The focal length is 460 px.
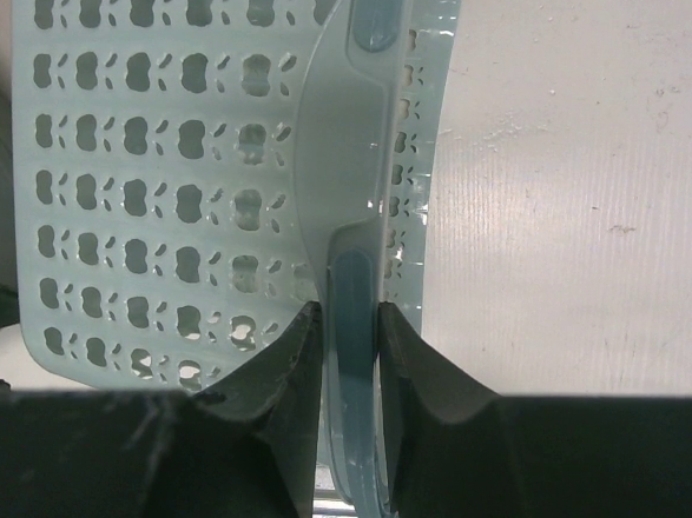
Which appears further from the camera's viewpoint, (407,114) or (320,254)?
(407,114)

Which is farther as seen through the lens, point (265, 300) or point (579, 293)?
point (579, 293)

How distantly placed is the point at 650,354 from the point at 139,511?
0.380 m

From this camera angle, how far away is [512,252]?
1.063ft

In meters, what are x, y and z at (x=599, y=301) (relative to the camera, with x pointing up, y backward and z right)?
(-0.031, -0.322, 0.182)

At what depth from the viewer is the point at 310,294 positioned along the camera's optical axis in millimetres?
153

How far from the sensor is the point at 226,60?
0.151m

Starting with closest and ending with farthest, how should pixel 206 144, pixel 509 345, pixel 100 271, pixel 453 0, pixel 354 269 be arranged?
pixel 354 269 → pixel 206 144 → pixel 100 271 → pixel 453 0 → pixel 509 345

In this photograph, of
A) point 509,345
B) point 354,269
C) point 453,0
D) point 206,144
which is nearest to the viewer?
point 354,269

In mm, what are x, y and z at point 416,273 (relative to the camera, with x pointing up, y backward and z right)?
(-11, -332, 51)

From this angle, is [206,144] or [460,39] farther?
[460,39]

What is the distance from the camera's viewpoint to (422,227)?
12.88 inches

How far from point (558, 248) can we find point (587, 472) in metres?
0.320

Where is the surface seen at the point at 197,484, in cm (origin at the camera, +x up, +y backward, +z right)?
(-1.8, -3.6, -1.2)

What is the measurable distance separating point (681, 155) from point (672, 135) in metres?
0.015

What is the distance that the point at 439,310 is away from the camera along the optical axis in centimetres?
33.5

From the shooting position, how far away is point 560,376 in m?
0.333

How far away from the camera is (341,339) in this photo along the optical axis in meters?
0.136

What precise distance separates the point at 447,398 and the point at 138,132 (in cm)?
14.6

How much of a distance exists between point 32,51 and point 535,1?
28.9cm

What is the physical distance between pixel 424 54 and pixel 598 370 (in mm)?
256

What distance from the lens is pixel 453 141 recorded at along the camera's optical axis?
0.317m

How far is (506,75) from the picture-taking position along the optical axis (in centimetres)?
30.7
